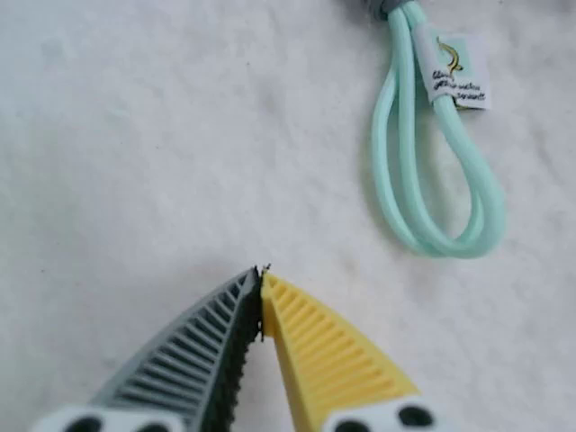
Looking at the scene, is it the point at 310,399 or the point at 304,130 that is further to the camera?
the point at 304,130

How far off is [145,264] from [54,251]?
0.038 meters

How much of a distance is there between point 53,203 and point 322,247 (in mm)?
110

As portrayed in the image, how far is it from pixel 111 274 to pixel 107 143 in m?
0.053

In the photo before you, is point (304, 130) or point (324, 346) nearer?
point (324, 346)

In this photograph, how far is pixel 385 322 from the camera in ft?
0.473

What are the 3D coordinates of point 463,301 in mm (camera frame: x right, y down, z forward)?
(61, 29, 142)

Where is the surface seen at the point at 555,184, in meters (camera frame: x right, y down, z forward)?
(0.093, -0.012, 0.142)

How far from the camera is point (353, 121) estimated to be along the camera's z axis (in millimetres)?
156

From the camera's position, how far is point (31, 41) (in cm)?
17.1

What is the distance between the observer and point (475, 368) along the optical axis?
0.452 ft

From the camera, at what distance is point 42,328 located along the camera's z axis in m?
0.158

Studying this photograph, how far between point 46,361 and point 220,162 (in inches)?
3.99

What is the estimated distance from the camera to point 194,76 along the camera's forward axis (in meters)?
0.167

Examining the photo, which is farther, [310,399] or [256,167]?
[256,167]

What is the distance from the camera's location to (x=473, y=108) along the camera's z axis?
151 millimetres

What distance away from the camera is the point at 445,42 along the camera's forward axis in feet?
0.510

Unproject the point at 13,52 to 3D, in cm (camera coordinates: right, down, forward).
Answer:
(-11.6, -7.0, 17.1)

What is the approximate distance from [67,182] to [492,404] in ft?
0.575

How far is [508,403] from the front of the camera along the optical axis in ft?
0.441
